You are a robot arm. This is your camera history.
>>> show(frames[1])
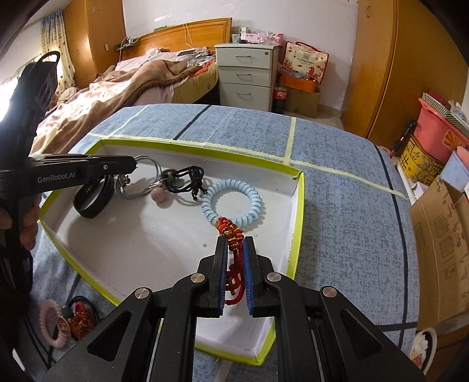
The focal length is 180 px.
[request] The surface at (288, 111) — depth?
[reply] 135.3 cm.
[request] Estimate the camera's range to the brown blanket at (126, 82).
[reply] 87.8 cm.
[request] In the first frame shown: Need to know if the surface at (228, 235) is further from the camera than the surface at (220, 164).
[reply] No.
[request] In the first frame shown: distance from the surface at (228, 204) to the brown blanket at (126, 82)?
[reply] 127.8 cm.
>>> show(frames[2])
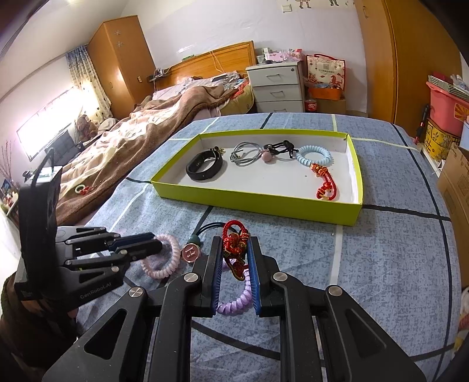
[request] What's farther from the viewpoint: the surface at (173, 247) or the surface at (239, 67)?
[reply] The surface at (239, 67).
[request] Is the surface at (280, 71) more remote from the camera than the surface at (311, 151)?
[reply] Yes.
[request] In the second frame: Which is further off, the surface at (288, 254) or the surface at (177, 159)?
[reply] The surface at (177, 159).
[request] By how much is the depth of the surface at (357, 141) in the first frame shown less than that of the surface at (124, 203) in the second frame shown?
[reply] 5.2 cm.
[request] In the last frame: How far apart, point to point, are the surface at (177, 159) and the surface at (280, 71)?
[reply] 119.3 cm.
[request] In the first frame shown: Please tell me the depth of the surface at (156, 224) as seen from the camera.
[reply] 15.3 cm.
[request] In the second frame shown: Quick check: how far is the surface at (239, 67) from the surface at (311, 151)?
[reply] 167.5 cm.
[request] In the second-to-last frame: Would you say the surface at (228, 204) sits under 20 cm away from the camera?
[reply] Yes.
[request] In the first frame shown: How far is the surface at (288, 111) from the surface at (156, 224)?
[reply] 151.0 cm.
